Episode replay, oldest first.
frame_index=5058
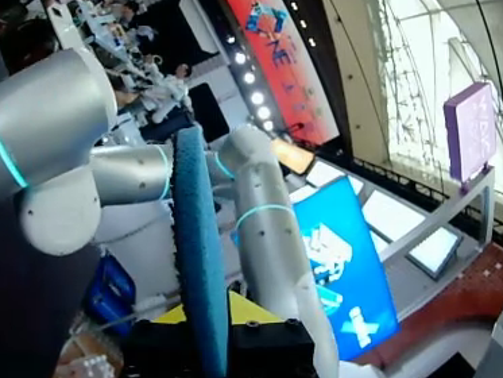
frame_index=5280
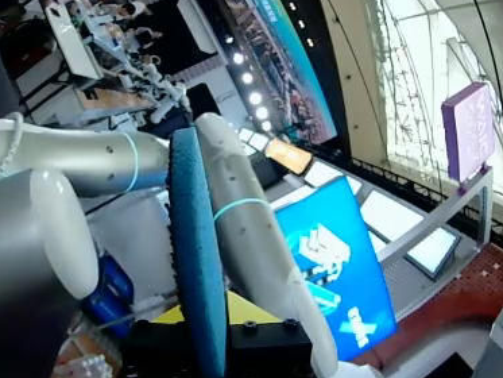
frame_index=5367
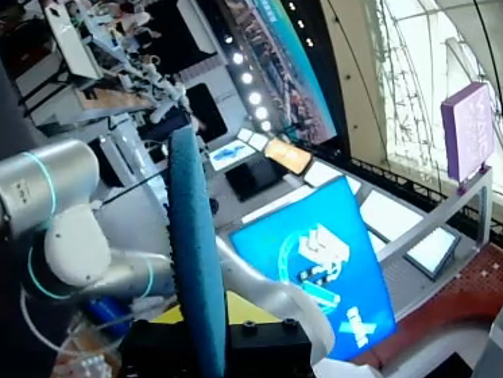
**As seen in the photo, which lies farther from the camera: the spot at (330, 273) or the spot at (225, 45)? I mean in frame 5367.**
spot at (225, 45)

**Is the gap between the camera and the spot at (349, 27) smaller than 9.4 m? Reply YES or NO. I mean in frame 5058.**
YES

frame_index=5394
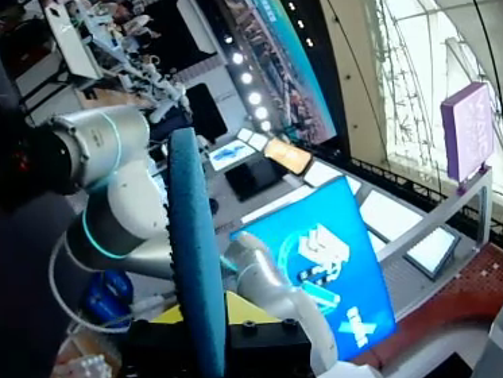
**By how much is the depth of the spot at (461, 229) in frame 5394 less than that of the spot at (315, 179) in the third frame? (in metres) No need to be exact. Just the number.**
2.3

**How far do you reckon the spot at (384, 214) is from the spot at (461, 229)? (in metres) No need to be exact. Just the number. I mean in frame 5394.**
1.1

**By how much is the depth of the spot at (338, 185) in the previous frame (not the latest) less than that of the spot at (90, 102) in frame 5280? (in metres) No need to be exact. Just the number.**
0.9

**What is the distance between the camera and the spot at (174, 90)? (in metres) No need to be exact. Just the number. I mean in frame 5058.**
2.9

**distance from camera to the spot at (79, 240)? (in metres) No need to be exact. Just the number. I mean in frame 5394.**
0.4

